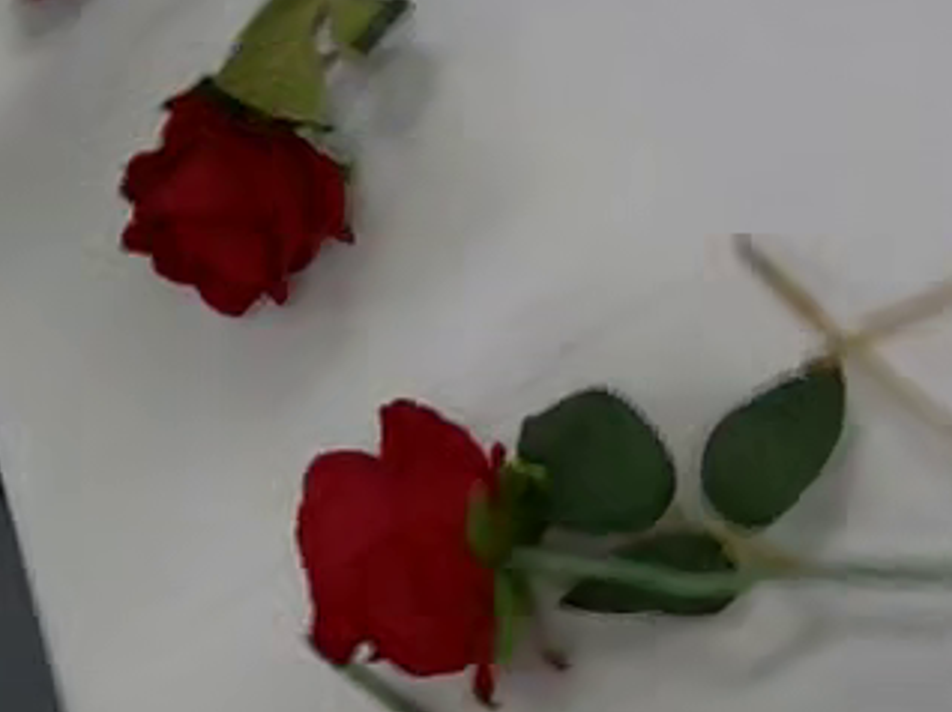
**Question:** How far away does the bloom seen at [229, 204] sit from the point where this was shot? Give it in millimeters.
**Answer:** 413 mm

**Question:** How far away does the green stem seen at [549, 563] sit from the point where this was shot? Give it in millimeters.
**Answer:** 344 mm

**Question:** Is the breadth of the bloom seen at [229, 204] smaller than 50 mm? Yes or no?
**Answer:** No

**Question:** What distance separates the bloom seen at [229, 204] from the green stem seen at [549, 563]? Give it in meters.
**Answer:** 0.175 m

